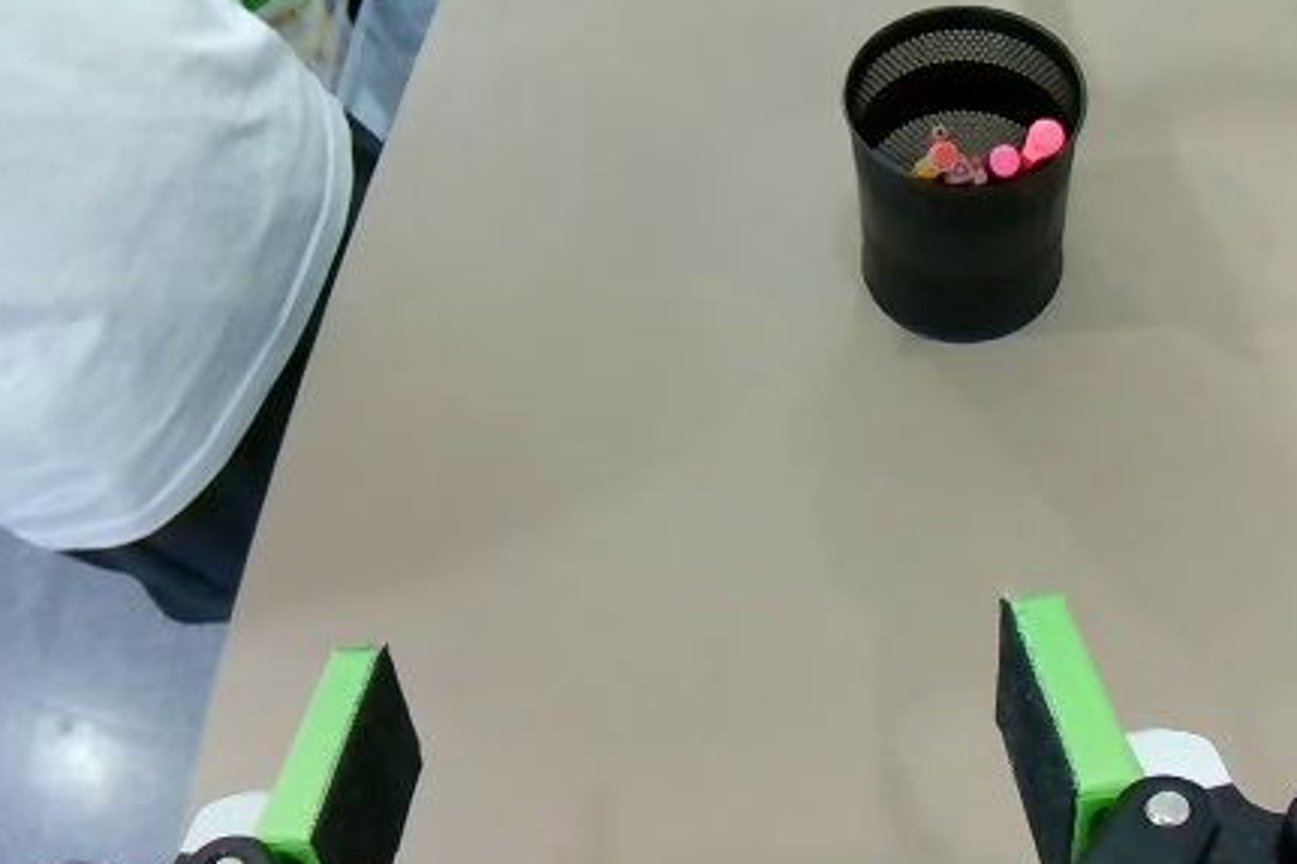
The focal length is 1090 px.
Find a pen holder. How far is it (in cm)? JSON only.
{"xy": [958, 260], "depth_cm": 37.1}
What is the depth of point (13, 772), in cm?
143.3
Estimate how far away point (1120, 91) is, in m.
0.461
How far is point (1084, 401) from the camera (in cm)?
39.4
